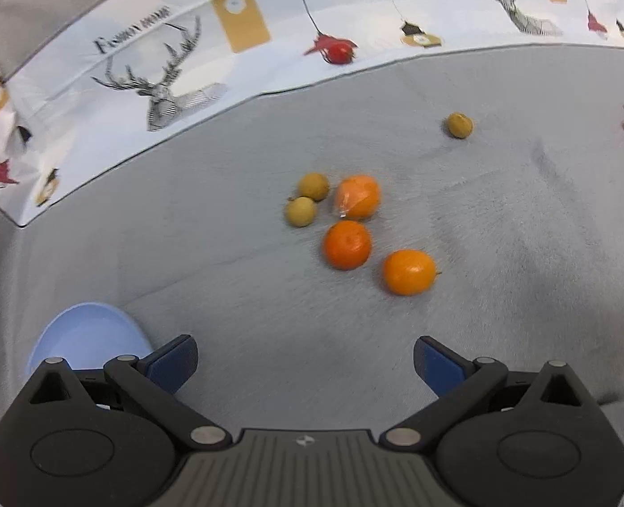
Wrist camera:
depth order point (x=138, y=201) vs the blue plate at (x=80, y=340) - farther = point (x=138, y=201)
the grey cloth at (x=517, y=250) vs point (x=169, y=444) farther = grey cloth at (x=517, y=250)
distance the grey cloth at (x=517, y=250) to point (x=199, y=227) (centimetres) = 28.2
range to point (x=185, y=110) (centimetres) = 38.0
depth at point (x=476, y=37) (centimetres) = 36.4
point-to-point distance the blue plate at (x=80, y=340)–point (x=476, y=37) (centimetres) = 61.9
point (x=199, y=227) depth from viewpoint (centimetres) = 29.8
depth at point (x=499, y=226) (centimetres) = 24.7
